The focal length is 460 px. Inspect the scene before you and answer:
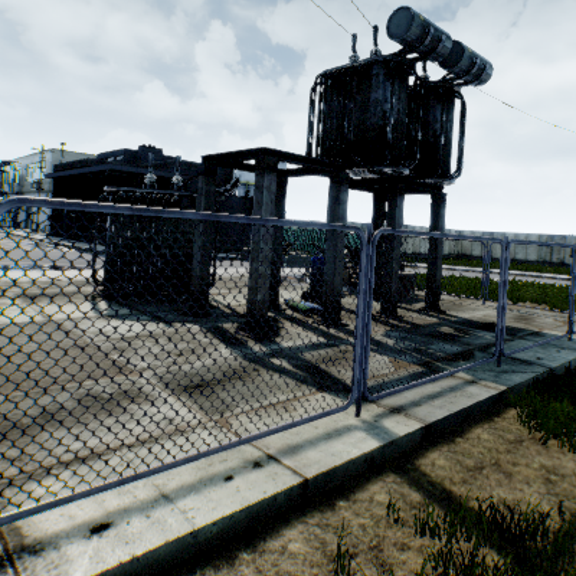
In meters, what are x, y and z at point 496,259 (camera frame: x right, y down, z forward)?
(23.06, -3.35, 50.01)

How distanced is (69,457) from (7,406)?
4.90 ft

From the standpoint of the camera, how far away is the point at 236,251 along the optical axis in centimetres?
3945

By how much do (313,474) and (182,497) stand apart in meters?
1.10

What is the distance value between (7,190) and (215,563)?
266 ft

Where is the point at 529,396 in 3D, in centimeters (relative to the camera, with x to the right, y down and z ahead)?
(333, 145, 646)

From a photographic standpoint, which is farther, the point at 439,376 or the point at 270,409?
the point at 439,376

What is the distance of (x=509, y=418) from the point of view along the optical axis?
20.2 feet

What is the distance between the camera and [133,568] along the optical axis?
315 centimetres

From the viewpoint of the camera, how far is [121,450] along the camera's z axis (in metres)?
4.46

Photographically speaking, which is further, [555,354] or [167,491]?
[555,354]

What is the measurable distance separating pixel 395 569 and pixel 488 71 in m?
13.2

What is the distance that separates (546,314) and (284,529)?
13231 millimetres

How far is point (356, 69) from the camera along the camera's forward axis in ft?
35.6

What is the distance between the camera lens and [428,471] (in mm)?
4709

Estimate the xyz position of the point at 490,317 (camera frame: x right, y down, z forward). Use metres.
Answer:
(5.74, 0.75, 13.02)

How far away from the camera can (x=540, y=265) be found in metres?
44.3

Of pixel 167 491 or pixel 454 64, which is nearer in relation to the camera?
pixel 167 491

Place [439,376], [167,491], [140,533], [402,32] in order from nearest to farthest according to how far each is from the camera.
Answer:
[140,533]
[167,491]
[439,376]
[402,32]

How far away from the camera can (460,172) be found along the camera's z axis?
13.2 metres

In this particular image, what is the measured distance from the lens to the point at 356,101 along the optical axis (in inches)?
455

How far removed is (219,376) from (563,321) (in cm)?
1087

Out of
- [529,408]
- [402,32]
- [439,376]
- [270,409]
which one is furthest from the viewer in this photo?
[402,32]
